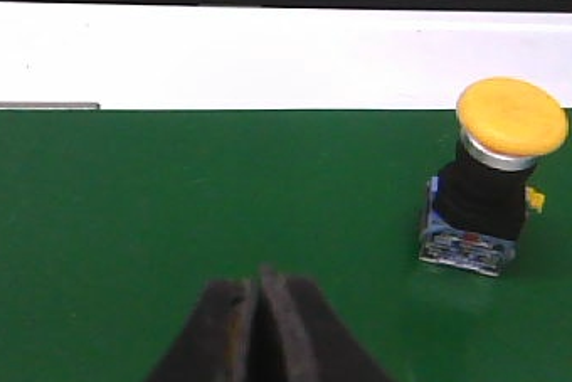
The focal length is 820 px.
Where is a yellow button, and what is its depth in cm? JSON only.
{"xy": [507, 113], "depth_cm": 29.0}
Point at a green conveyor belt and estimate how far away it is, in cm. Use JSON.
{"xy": [61, 238], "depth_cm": 32.8}
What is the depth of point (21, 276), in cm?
31.3
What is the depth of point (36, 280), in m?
0.313
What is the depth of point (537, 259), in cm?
33.6
